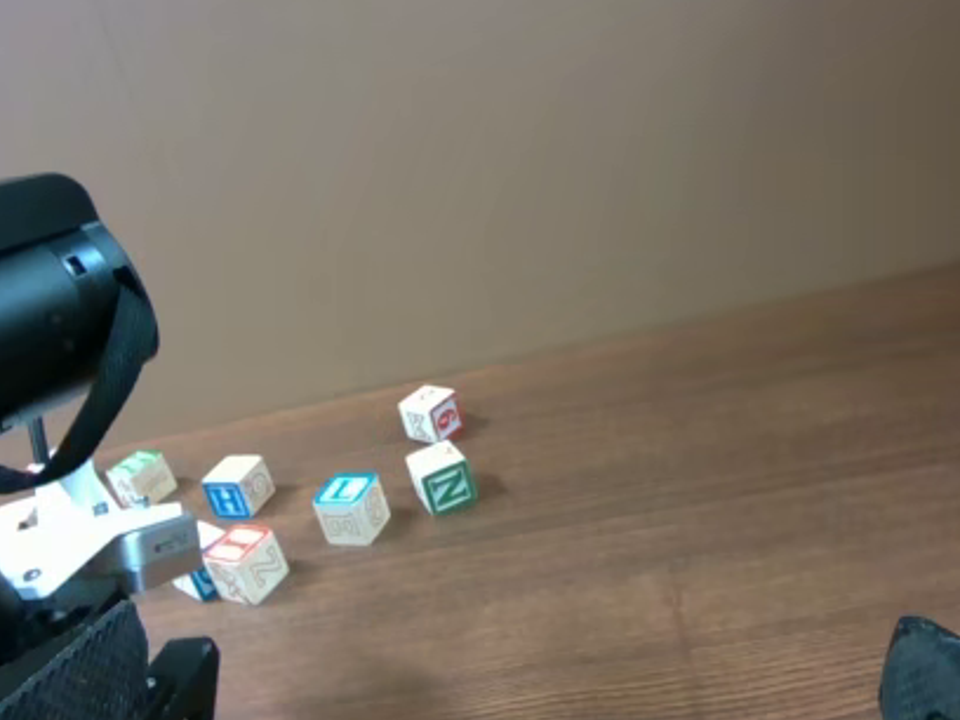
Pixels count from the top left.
Query: From the camera's view, if a tape measure were pulled out from the airplane cube at (351, 511) to reach the gripper, which way would it extend, right or left?
Result: Right
Query: Stitching this image onto the left end of a panorama, would the pale wooden cube at (243, 558) sit nearer the stitch line than the far edge?
Result: No
